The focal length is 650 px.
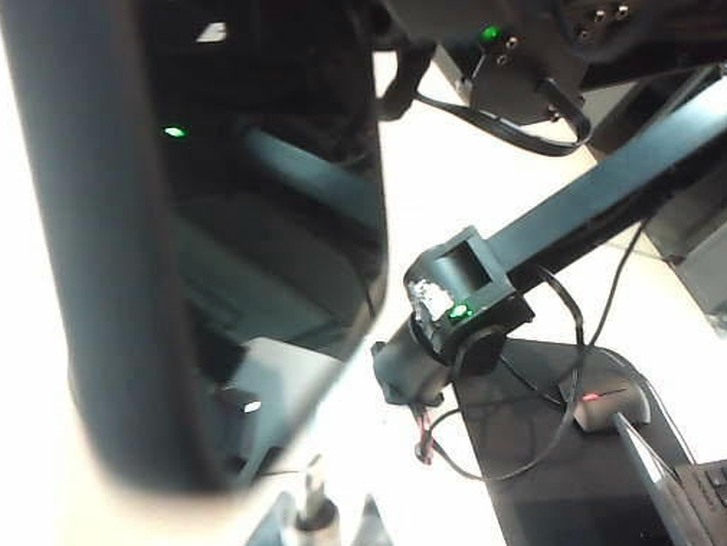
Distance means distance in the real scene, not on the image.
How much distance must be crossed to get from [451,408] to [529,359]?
136 mm

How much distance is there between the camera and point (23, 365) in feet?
1.29

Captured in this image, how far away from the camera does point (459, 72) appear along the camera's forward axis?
0.867 ft

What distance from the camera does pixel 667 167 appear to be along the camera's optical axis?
0.41 m

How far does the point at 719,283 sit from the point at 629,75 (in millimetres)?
3036

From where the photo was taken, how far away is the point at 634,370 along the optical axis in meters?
0.72

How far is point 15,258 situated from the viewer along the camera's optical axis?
0.44 metres

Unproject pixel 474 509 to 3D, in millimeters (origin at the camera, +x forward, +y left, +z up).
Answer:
(497, -84, -178)

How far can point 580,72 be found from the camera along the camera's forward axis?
27.7cm

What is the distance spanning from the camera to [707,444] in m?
0.67

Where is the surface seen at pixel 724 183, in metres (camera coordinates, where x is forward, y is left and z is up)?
(2.939, -1.655, 0.409)

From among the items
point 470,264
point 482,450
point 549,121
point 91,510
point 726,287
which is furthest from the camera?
point 726,287

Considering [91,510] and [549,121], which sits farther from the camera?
[91,510]

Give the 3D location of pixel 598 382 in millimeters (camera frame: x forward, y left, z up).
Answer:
(644, -232, -108)

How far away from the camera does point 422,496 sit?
481 mm

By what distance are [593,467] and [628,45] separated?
40.8cm

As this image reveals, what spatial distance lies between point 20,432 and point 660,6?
1.281ft

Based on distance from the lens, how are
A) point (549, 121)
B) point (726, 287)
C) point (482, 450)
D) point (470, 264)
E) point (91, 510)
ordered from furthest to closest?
point (726, 287), point (482, 450), point (470, 264), point (91, 510), point (549, 121)

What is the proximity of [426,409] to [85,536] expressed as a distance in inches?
10.72

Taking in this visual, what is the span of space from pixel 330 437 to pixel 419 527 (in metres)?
0.09

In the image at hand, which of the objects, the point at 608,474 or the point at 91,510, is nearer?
the point at 91,510

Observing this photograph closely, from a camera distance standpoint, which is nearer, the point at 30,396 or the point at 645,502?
the point at 30,396

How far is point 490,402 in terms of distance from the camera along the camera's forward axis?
578mm
